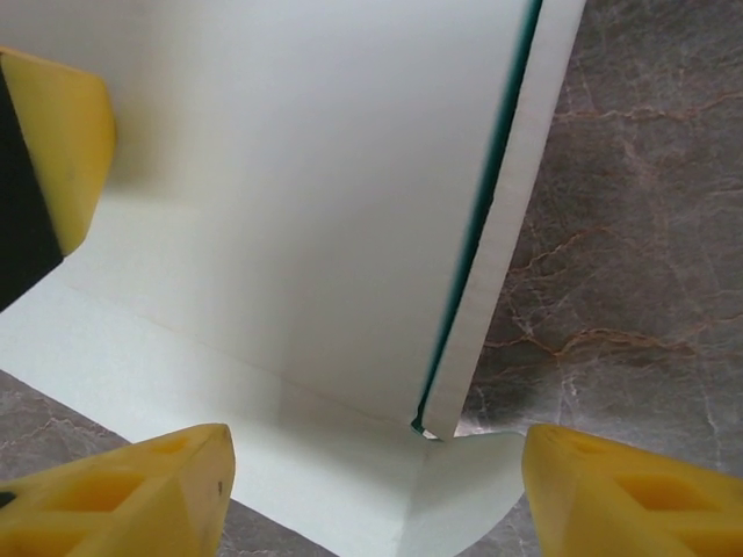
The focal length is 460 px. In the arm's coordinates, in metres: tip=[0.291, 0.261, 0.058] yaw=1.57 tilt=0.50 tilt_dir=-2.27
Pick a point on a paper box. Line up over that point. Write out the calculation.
Paper box: at (290, 197)
Going straight down, the gripper lands at: (378, 445)
Error right in the image ≈ -0.019 m
Error up in the image ≈ 0.050 m
Image right, in the arm's axes = (cos(yaw), sin(yaw)) = (cos(1.57), sin(1.57)) = (0.001, 1.000)
Image up, in the arm's axes = (-sin(yaw), cos(yaw)) = (-1.000, 0.001)
Move = error right · image right + error up · image up = -0.019 · (0.001, 1.000) + 0.050 · (-1.000, 0.001) = (-0.050, -0.019) m
Target = tip + move = (0.291, 0.261) + (-0.050, -0.019) = (0.241, 0.242) m
Length of the move = √((-0.050)² + (-0.019)²) = 0.053 m
Already lined up (within 0.02 m)? 0.053 ≥ 0.02, so no
